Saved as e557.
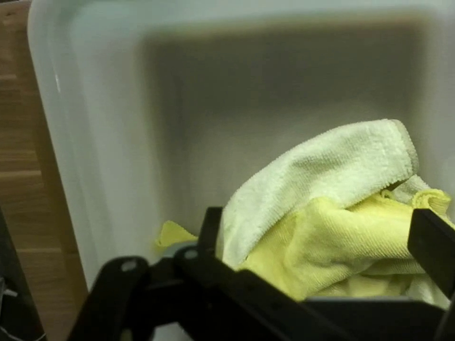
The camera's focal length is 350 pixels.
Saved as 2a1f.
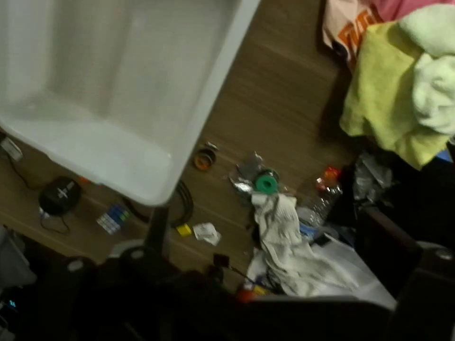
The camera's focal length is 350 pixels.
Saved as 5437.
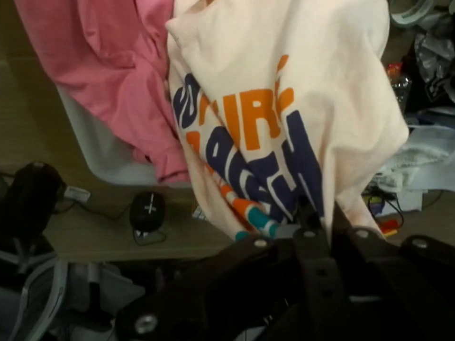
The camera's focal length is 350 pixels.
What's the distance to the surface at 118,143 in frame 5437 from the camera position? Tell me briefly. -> It's 47.7 cm away.
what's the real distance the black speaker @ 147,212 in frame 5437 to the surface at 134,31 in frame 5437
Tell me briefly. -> Around 65.1 cm.
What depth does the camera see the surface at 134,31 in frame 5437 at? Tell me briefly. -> Estimated at 35.9 cm.
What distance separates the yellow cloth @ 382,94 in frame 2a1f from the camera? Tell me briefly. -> Approximately 57.0 cm.
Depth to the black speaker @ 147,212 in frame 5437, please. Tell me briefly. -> It's 94.8 cm away.
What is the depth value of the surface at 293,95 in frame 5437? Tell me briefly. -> It's about 15.3 cm away.
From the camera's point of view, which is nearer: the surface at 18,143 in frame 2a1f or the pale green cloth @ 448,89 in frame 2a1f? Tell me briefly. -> The pale green cloth @ 448,89 in frame 2a1f is the nearer one.
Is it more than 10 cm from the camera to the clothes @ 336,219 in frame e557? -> yes
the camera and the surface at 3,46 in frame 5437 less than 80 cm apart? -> yes
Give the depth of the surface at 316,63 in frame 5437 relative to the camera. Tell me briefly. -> I'd say 15.4 cm.
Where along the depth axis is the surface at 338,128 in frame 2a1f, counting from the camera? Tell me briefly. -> About 71.8 cm.
